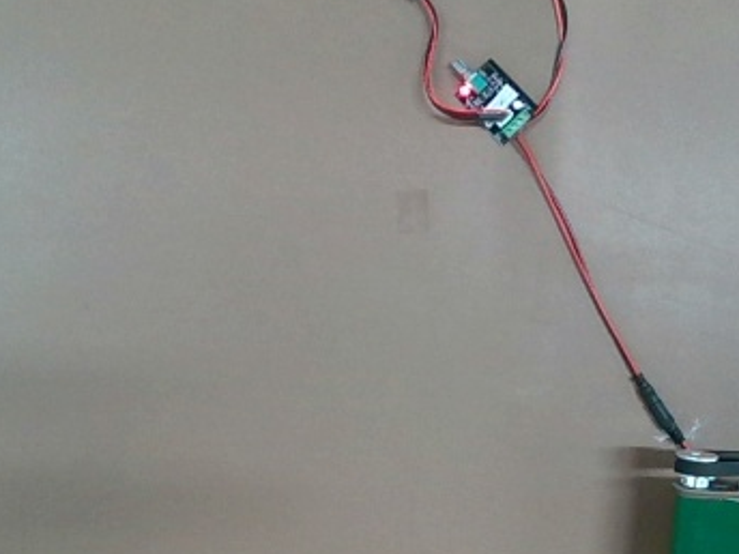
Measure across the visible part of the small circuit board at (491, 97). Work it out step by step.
Physical span ≈ 6.4 cm
Edges: (457, 63), (522, 128)
Apparent span = √((522 - 457)² + (128 - 63)²) = 92 px
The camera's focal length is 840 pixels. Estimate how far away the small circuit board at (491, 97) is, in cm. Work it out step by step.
Depth = focal length · physical span / apparent span = 840 · 6.4 / 92 = 58.4 cm
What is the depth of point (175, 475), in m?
0.595
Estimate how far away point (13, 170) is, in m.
0.566
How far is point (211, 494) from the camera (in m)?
0.598
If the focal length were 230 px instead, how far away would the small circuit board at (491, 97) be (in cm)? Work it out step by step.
Depth = focal length · physical span / apparent span = 230 · 6.4 / 92 = 16.0 cm
